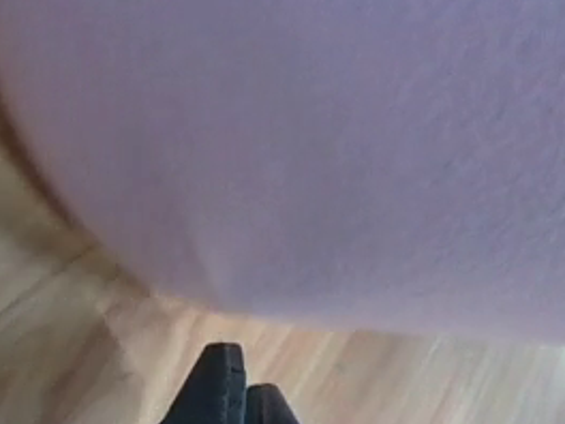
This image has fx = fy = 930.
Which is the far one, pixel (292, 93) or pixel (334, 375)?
pixel (334, 375)

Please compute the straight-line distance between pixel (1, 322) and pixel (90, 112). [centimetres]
They're about 3.4cm apart.

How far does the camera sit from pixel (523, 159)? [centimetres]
Looks like 9.5cm.

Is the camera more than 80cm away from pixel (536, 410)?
no

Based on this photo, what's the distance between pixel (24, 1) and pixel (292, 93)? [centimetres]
Just about 3.8cm.

